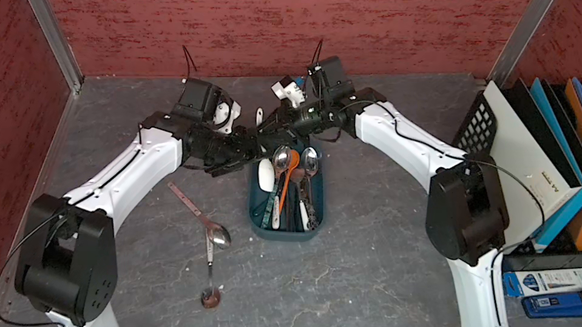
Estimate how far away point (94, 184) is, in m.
0.520
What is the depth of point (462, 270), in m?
0.597
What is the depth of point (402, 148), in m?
0.637
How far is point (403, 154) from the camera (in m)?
0.637
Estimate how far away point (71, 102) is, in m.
1.233
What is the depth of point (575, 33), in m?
0.964
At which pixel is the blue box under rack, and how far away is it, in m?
(545, 293), 0.848 m
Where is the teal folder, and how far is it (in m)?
(551, 232), 0.785 m
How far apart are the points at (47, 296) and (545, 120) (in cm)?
78.5
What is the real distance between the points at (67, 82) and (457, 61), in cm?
109.8
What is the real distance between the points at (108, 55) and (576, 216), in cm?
111.8
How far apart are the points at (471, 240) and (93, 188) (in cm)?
47.9
